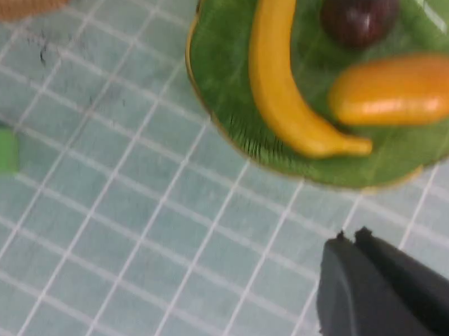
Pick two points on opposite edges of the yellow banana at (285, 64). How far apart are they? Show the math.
Actual size ≈ 14.5 cm
Edges: (257, 4), (328, 156)
Size in pixels = √((328 - 257)² + (156 - 4)²) = 168 px
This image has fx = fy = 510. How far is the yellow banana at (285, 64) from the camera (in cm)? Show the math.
Depth = focal length × actual size / size in pixels = 510 × 14.5 / 168 = 44.0 cm
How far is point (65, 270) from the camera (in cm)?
42.1
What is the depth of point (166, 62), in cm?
46.4
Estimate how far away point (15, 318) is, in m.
0.412
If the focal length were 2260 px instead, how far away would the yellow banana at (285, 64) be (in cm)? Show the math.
Depth = focal length × actual size / size in pixels = 2260 × 14.5 / 168 = 195.1 cm
